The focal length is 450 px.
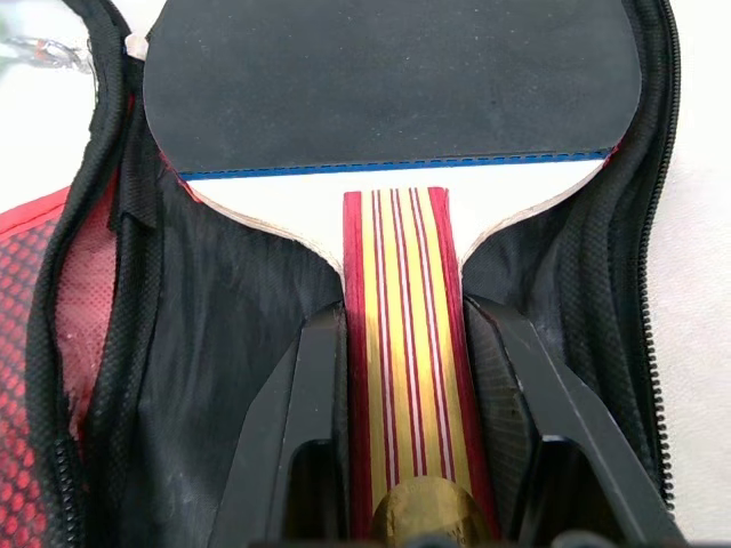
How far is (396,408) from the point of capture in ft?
0.26

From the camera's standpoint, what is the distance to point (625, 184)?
11.6 cm

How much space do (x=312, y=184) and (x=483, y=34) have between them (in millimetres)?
68

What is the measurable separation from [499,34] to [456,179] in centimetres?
5.1

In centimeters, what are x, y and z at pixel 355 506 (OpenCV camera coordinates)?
(-0.1, 3.6, 7.0)

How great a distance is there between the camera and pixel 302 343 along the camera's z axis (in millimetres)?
74

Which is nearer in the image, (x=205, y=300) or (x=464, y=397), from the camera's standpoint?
(x=464, y=397)

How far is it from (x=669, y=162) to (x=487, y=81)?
59 millimetres

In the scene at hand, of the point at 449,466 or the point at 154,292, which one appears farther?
the point at 154,292

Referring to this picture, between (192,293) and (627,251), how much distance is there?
0.11 m

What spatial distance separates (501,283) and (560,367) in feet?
0.14

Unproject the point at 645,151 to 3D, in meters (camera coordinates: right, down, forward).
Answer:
(0.077, -0.033, 0.119)

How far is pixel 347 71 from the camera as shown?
0.409ft

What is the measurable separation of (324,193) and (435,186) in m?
0.03

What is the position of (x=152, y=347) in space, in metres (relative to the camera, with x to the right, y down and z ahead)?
(-0.055, 0.019, 0.118)

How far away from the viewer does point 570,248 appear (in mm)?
108

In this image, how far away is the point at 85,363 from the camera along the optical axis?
115 mm

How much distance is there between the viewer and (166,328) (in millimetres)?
121

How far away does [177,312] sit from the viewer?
0.12m

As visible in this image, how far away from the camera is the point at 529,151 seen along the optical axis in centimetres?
11.3
